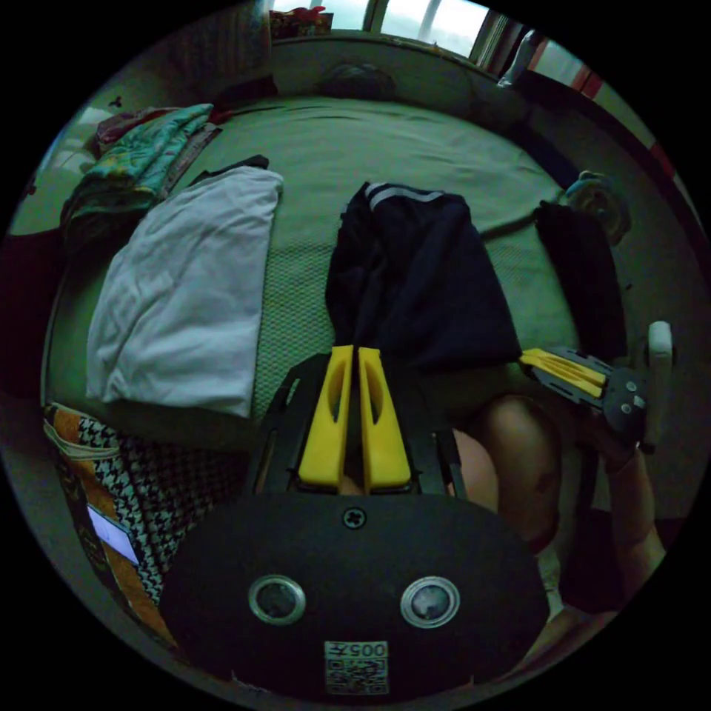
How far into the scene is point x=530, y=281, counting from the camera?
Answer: 38.7 cm
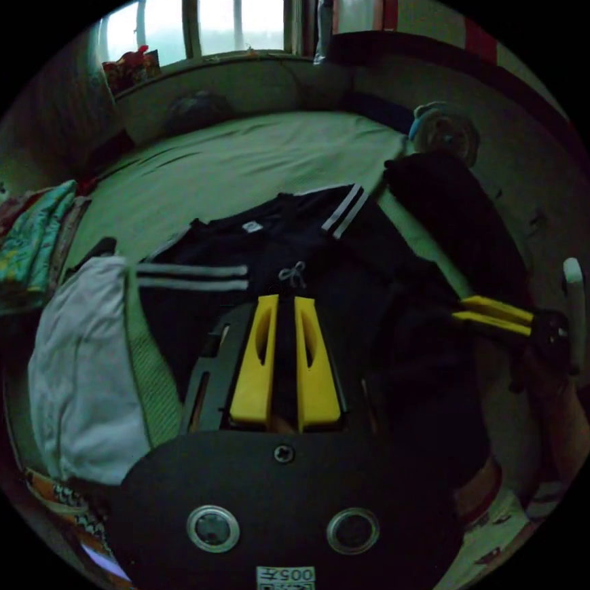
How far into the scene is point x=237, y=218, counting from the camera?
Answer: 41.7 cm
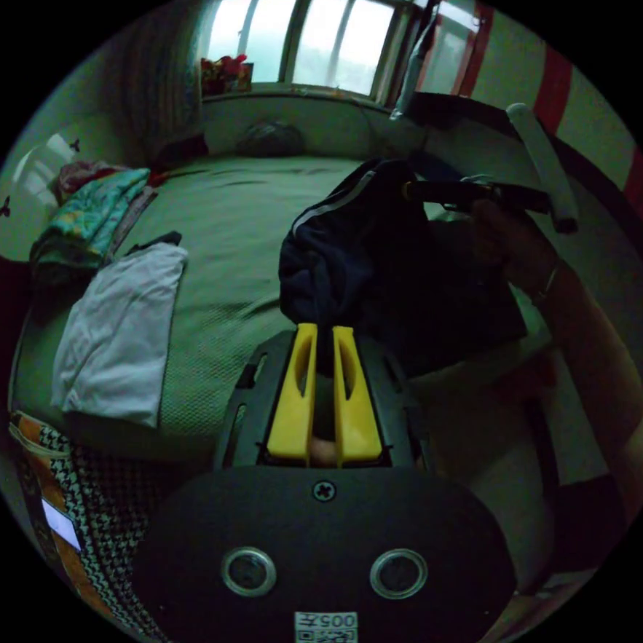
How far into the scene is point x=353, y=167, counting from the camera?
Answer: 132.8 cm
